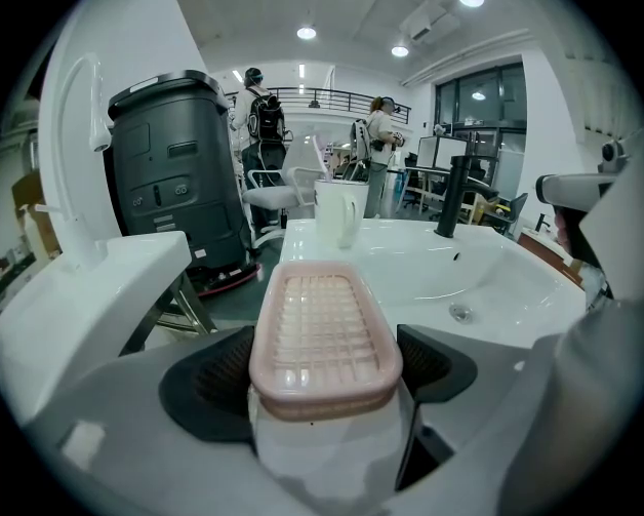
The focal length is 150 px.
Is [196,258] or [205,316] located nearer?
[205,316]

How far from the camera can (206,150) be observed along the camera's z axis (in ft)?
1.548

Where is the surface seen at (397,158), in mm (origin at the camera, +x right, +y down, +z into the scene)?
(2693, -3567, 4673)

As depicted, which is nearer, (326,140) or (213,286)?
(213,286)

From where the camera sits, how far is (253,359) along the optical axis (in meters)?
0.079

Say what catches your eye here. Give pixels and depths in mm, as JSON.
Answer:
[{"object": "white mug", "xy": [336, 209], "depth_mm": 191}, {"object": "soap dish", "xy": [322, 324], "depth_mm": 106}]

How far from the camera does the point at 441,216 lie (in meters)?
0.293

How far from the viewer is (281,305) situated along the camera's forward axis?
113mm

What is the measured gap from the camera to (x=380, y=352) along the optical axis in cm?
8.7

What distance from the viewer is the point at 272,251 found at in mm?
1133

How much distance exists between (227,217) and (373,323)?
759 millimetres

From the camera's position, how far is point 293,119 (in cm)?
410.6

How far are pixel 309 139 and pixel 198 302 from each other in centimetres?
122.4

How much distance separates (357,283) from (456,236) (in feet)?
1.130

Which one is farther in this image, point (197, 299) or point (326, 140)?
point (326, 140)

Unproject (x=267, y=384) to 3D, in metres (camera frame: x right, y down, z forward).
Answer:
(-0.029, 0.068, 0.068)

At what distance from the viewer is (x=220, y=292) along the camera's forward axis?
2.445 ft
